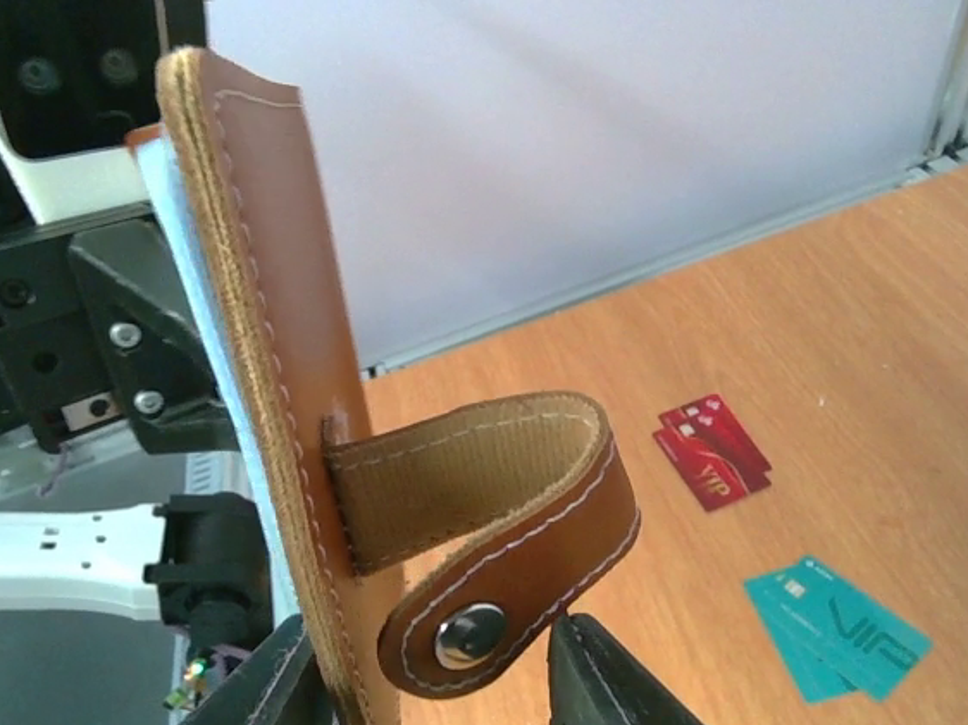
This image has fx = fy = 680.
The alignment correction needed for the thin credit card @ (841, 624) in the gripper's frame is 26cm to the right and 24cm down.
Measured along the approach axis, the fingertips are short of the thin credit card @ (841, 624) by 26cm.
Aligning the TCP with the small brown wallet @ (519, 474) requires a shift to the right.
